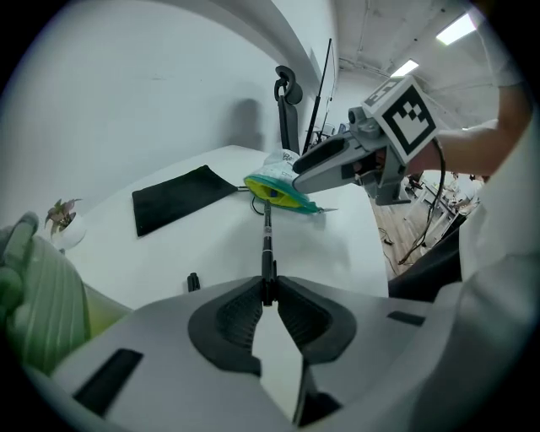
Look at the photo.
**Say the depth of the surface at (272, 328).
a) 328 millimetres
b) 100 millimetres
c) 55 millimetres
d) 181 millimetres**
b

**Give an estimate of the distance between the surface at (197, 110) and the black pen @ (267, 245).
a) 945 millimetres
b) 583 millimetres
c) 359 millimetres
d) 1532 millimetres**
b

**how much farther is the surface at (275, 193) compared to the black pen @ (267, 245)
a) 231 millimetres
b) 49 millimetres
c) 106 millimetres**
c

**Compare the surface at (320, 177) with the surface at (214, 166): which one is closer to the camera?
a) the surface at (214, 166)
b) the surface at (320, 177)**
b

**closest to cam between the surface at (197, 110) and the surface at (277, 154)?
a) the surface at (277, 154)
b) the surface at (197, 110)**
a

